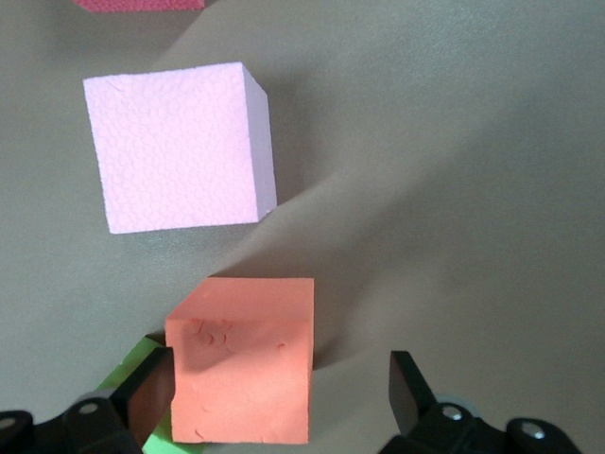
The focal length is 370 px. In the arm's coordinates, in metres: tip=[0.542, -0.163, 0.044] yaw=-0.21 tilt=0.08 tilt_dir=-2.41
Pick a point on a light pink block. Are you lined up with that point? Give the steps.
Light pink block: at (181, 136)
Going straight down, the gripper lands at: (282, 369)
Offset right in the image ≈ -0.034 m
Offset up in the image ≈ 0.101 m
Image right, in the arm's axes = (cos(yaw), sin(yaw)) = (cos(-0.21), sin(-0.21)) = (0.978, -0.208)
Image up, in the arm's axes = (-sin(yaw), cos(yaw)) = (0.208, 0.978)
Move = offset right × image right + offset up × image up = -0.034 × (0.978, -0.208) + 0.101 × (0.208, 0.978) = (-0.012, 0.106) m
Target = tip + move = (0.542, -0.163) + (-0.012, 0.106) = (0.530, -0.057) m
Distance to move = √((-0.012)² + 0.106²) = 0.107 m
Lined up (within 0.02 m)? 0.107 ≥ 0.02, so no
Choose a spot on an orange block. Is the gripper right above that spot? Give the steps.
Orange block: at (240, 333)
Going straight down, the gripper lands at: (282, 369)
Offset right in the image ≈ -0.017 m
Offset up in the image ≈ 0.021 m
Image right, in the arm's axes = (cos(yaw), sin(yaw)) = (cos(-0.21), sin(-0.21)) = (0.978, -0.208)
Image up, in the arm's axes = (-sin(yaw), cos(yaw)) = (0.208, 0.978)
Move = offset right × image right + offset up × image up = -0.017 × (0.978, -0.208) + 0.021 × (0.208, 0.978) = (-0.012, 0.024) m
Target = tip + move = (0.542, -0.163) + (-0.012, 0.024) = (0.530, -0.139) m
Distance to move = √((-0.012)² + 0.024²) = 0.027 m
Lined up (within 0.02 m)? 0.027 ≥ 0.02, so no
